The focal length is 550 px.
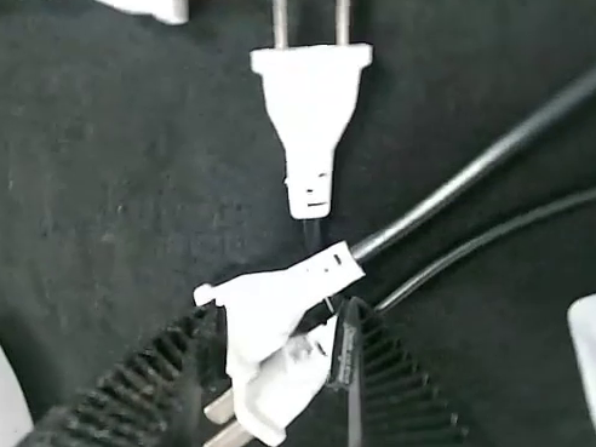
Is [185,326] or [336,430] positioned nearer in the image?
[185,326]

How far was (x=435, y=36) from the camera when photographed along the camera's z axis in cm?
11.9

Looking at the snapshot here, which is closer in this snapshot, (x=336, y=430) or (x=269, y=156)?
(x=269, y=156)

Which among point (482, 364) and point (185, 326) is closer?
point (185, 326)

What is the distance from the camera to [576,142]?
122mm

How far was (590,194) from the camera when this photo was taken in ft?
0.411

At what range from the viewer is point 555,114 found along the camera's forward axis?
0.120 m

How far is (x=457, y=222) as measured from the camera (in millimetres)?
131

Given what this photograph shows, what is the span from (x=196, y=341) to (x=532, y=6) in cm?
9.6

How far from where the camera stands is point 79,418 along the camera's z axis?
0.087 metres

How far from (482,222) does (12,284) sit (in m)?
0.127

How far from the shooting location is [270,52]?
0.117 m

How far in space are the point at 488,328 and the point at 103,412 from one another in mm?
93

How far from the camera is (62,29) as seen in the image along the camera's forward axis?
0.420 ft

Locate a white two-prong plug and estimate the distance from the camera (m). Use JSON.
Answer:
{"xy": [269, 390], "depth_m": 0.129}

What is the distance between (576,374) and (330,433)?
64 mm

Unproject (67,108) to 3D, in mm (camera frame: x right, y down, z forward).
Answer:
(-57, -29, 134)

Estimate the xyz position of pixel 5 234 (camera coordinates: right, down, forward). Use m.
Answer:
(-0.081, 0.003, 0.148)
